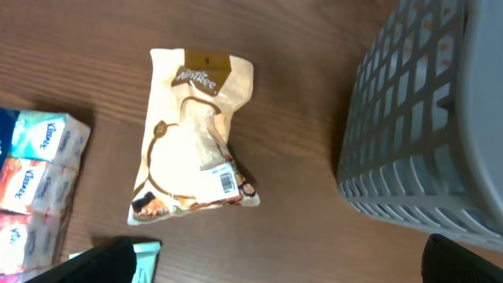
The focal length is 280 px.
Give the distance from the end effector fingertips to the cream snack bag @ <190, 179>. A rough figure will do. 10 inches
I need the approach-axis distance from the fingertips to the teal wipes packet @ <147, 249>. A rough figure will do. 7 inches
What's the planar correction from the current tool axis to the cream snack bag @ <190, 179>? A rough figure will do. left: 3 inches, down: 4 inches
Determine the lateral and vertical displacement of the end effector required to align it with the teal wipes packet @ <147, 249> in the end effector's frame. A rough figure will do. left: 5 inches, down: 7 inches
